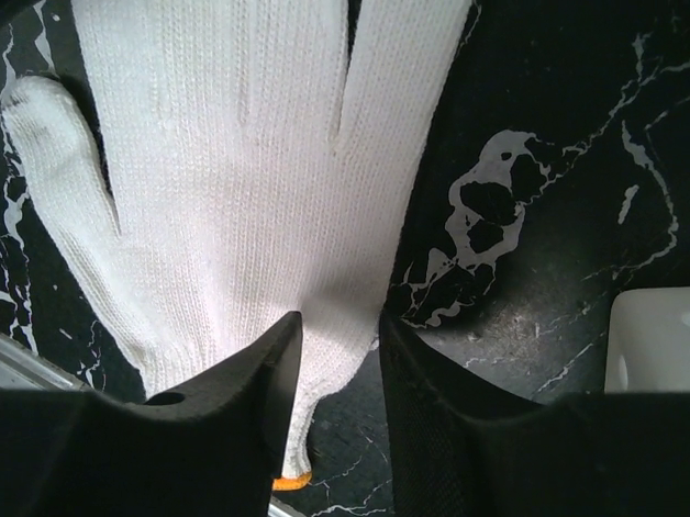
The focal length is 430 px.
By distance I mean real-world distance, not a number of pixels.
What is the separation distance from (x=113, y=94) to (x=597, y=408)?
0.156 metres

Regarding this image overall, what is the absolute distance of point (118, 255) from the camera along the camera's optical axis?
0.164m

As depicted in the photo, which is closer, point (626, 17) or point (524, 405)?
point (524, 405)

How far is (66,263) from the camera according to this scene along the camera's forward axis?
0.184m

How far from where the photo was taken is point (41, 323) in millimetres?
206

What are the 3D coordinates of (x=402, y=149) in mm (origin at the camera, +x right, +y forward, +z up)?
(17, 124, 31)

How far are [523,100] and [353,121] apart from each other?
1.79 inches

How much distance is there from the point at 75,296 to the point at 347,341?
0.419 feet

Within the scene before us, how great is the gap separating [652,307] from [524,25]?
0.087 m

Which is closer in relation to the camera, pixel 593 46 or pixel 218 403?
pixel 218 403

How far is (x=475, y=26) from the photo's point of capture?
0.108 m

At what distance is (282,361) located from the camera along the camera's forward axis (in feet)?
0.362

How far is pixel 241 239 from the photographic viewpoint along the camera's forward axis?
14.8 centimetres

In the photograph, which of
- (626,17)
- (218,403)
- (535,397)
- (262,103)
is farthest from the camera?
(535,397)

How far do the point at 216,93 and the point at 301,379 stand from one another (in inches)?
4.10

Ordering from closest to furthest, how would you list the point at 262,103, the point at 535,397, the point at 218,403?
the point at 218,403, the point at 262,103, the point at 535,397

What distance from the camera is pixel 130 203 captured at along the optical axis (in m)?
0.154

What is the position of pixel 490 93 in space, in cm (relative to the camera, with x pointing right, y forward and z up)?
(3.8, 11.3, 4.3)

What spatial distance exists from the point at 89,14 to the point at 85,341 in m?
0.143

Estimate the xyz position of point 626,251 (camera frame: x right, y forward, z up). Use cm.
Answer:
(7.9, 12.0, 0.2)

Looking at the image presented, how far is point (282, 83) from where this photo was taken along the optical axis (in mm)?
122

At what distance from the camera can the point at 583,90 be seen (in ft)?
0.351

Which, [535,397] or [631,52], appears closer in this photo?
[631,52]
